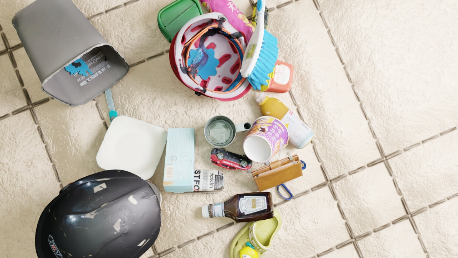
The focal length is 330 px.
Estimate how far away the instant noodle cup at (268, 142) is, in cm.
87.5
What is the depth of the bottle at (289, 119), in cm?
91.8
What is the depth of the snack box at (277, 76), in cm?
92.1
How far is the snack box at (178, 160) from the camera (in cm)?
88.1
